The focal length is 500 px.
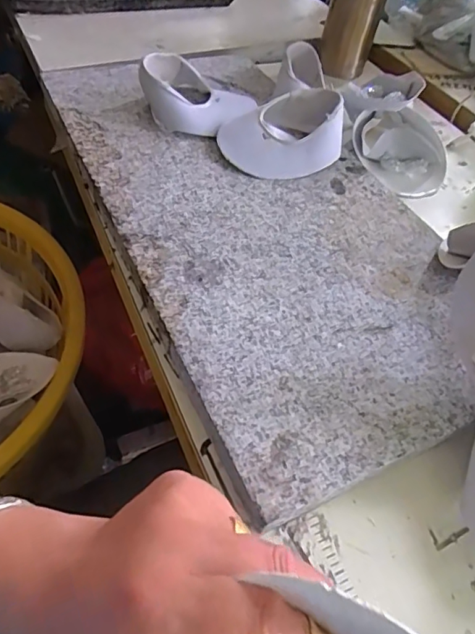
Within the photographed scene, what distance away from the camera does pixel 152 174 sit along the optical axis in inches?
20.02

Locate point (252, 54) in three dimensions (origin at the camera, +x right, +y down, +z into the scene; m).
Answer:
(0.023, -0.405, 0.744)

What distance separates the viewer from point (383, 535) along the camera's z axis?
13.22 inches

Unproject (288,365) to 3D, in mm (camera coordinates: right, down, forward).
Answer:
(39, 36, 379)

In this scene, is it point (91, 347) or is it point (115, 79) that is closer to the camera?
point (115, 79)

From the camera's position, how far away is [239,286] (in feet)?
1.39

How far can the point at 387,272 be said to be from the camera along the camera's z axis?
45.9cm

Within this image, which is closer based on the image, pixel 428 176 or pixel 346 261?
pixel 346 261

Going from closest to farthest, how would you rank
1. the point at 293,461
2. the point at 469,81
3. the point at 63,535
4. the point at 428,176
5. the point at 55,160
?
the point at 63,535 < the point at 293,461 < the point at 428,176 < the point at 469,81 < the point at 55,160

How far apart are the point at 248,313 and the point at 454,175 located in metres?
0.39

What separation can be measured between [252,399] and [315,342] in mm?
75

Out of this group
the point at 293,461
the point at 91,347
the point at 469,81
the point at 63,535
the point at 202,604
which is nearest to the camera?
the point at 202,604

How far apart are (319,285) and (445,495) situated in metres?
0.19

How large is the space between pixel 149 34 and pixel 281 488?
718 mm

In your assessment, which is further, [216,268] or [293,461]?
[216,268]

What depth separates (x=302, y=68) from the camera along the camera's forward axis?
2.149 feet

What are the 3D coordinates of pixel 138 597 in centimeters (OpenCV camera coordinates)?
(-3.3, 9.3, 17.1)

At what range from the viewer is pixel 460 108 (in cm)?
71.5

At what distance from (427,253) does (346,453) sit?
0.23 metres

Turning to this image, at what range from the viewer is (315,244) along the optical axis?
0.47 meters

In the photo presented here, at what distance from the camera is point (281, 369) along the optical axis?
1.234 feet

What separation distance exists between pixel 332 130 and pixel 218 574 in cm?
47.5

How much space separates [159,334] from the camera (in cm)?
40.9
